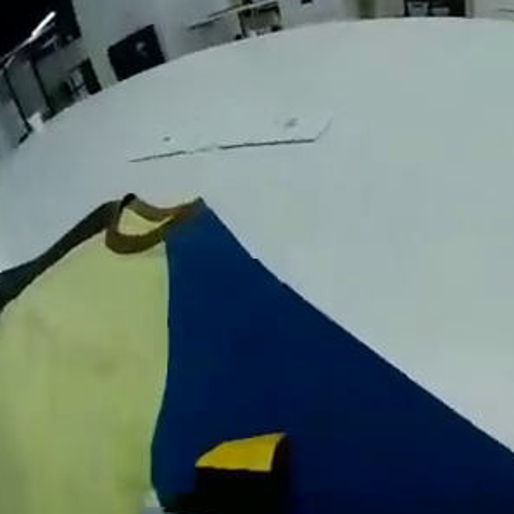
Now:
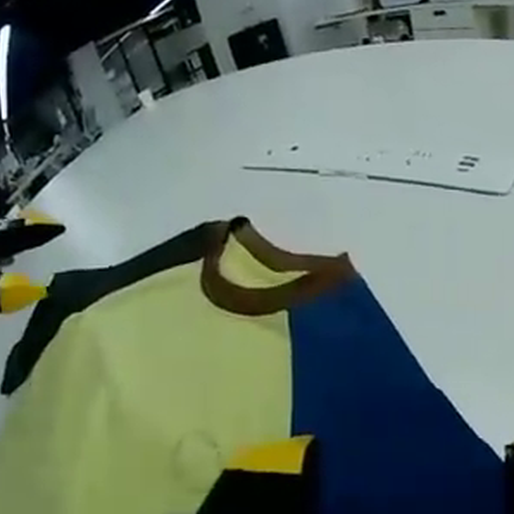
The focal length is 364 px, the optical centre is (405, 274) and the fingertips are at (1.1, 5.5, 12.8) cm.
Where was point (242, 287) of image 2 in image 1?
[136, 235]
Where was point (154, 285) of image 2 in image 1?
[72, 257]
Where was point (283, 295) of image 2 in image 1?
[163, 232]
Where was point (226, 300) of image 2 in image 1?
[125, 248]
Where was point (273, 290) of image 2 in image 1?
[156, 231]
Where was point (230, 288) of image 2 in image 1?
[127, 239]
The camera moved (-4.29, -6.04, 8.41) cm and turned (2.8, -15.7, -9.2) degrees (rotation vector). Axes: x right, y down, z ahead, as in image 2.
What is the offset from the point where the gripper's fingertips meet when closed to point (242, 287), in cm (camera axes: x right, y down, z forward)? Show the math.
Same point in image 1: (136, 235)
Lens distortion: too large to triangulate
Depth by eye ≈ 22.6 cm
Right of the camera ≈ -10.9 cm
Down from the camera ≈ 0.8 cm
From the fingertips = (right, down, depth) − fingertips = (-10.9, 0.8, 22.6) − (1.1, 5.5, 12.8) = (-12.0, -4.7, 9.8) cm
Is that point where the fingertips would close? no
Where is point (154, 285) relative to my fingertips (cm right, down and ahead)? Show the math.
Same point in image 1: (72, 257)
Lens distortion: too large to triangulate
Depth by eye ≈ 25.4 cm
Right of the camera ≈ -21.2 cm
Down from the camera ≈ 0.9 cm
From the fingertips = (right, down, depth) − fingertips = (-21.2, 0.9, 25.4) − (1.1, 5.5, 12.8) = (-22.3, -4.6, 12.6) cm
Is that point where the fingertips would close? no
